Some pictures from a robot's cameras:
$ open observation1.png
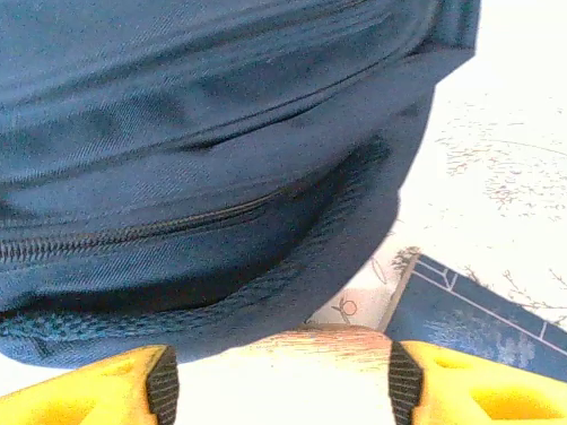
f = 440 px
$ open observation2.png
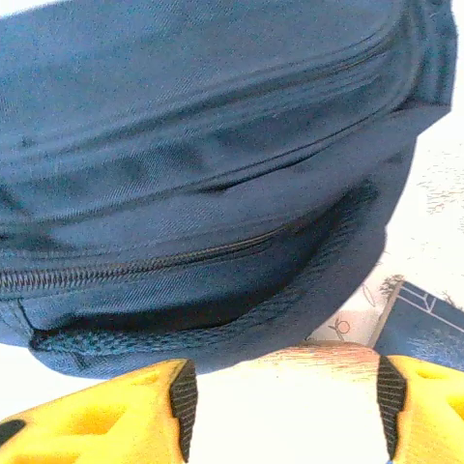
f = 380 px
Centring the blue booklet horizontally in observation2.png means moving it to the left.
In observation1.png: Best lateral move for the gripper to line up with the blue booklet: right.
